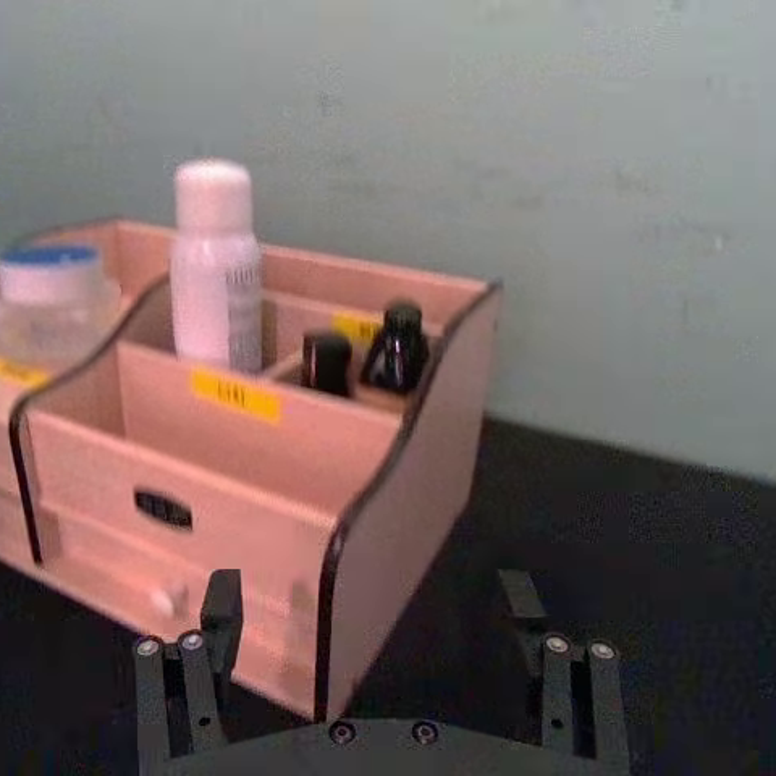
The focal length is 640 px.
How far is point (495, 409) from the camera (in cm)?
50.8
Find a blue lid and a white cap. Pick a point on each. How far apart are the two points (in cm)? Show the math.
Blue lid: pixel (37, 254), depth ≈ 33.7 cm
White cap: pixel (212, 186), depth ≈ 28.1 cm
Gap in the image plane ≈ 10.6 cm
Depth gap = 33.7 − 28.1 = 5.6 cm
Straight-line distance = √(gap in the image plane² + depth gap²) = √(10.6² + 5.6²) = 12.0 cm
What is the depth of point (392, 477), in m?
0.241
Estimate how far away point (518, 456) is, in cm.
45.1
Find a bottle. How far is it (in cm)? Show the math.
Pixel: (217, 257)
Edges: (215, 160), (215, 364)
Size in pixels = 364 − 160 = 204 px
Physical size ≈ 9.5 cm
Distance = focal length × physical size ÷ size in pixels = 640 × 9.5 ÷ 204 = 29.8 cm
